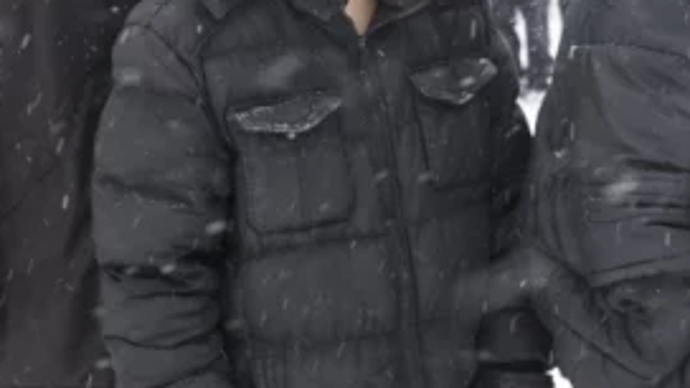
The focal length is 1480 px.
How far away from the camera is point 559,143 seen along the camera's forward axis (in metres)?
2.07

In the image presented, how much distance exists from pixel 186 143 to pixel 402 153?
30cm

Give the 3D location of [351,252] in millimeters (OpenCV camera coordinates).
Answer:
(8, 78, 2016)

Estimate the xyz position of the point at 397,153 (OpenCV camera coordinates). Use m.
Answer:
(0.07, -0.06, 2.04)

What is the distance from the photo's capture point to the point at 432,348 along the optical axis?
2072mm

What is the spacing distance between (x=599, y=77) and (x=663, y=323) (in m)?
0.34

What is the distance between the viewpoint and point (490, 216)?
2189mm

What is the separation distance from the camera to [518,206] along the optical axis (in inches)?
86.1

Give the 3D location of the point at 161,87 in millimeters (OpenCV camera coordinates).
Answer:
(-245, -142, 1970)

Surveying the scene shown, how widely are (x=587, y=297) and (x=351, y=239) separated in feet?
1.12

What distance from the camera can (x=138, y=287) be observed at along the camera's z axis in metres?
1.98

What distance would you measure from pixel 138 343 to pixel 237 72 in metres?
0.38

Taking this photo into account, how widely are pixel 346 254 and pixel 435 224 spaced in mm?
140

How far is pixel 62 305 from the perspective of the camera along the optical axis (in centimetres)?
221

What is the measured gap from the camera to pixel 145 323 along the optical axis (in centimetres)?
197

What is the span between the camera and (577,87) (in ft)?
6.72

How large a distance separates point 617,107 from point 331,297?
1.51ft

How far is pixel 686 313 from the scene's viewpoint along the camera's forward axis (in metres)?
2.01
